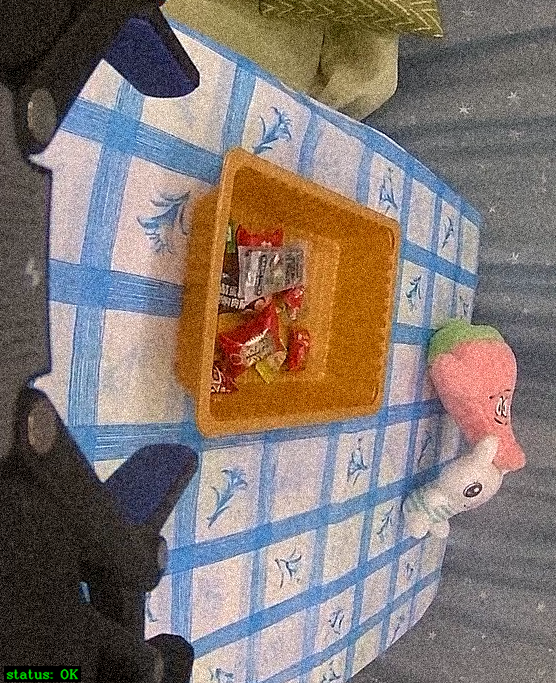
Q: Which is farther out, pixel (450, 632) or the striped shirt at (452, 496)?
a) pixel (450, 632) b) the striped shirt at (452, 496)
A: a
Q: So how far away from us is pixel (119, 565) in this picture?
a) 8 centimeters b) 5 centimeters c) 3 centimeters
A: a
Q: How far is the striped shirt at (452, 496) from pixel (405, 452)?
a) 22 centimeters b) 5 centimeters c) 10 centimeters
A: c
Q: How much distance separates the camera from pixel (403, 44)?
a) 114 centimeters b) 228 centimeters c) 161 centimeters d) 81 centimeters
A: a
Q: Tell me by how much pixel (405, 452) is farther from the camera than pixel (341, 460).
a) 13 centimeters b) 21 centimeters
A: a
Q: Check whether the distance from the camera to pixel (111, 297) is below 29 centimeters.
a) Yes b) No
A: b
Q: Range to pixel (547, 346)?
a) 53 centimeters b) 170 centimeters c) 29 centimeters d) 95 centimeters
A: d
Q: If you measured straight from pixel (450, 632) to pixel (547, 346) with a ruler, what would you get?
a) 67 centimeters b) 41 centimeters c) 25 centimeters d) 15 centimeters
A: a
